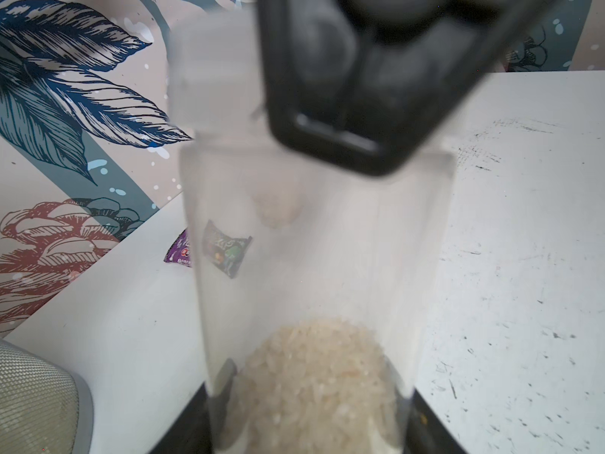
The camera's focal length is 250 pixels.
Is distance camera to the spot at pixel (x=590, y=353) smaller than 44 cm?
Yes.

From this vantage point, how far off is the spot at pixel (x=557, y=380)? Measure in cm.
Roughly 17.7 cm.

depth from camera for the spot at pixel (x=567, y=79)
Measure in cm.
Roughly 38.1 cm.

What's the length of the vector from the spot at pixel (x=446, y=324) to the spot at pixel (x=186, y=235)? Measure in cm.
Roughly 33.8 cm.

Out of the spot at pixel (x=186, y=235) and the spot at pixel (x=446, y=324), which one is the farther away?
The spot at pixel (x=186, y=235).

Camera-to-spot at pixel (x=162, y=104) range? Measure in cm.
Roughly 47.8 cm.

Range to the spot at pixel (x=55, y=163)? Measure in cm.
Roughly 39.7 cm.

